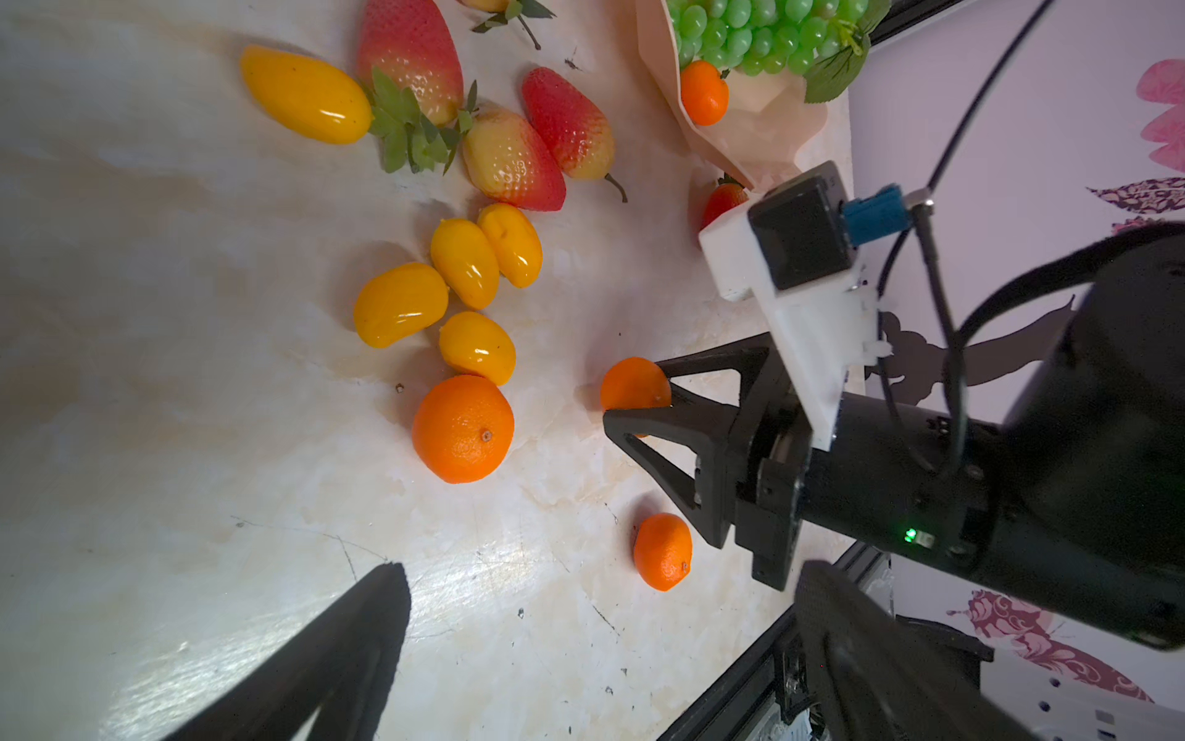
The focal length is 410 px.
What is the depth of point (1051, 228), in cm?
54.5
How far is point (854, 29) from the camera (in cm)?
31.3
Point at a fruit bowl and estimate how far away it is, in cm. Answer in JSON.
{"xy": [771, 121], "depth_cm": 36.4}
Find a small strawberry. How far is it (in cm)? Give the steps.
Location: (405, 44)
Opposite edges: (357, 62), (459, 62)
Span in pixels = 459 - 357 = 102 px
Actual span ≈ 3.8 cm
Depth = focal length · actual span / span in pixels = 410 · 3.8 / 102 = 15.3 cm
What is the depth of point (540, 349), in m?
0.226
